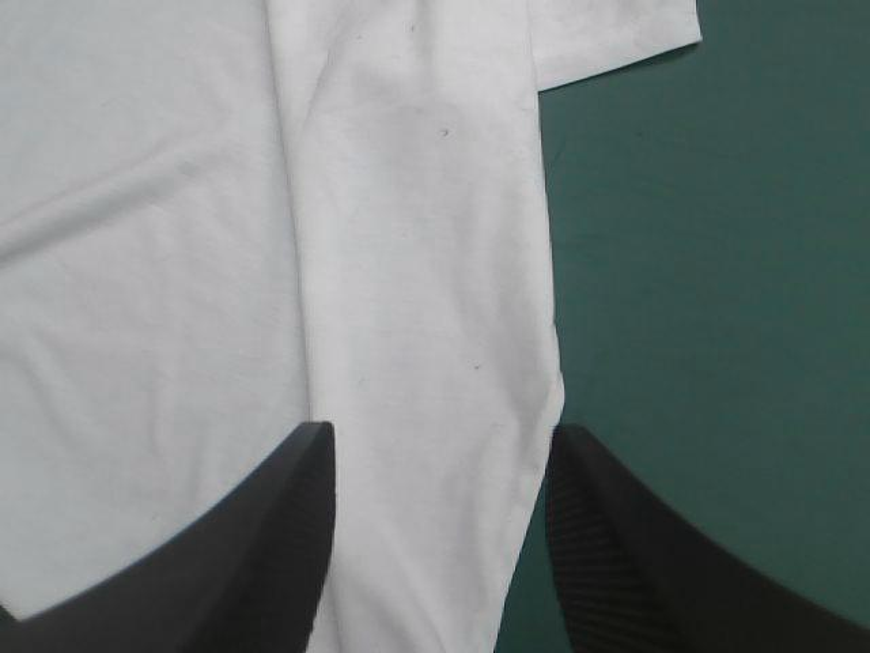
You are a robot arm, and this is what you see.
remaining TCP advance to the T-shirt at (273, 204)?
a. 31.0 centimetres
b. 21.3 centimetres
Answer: b. 21.3 centimetres
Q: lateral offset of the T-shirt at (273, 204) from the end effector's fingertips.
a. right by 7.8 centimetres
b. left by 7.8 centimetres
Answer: b. left by 7.8 centimetres
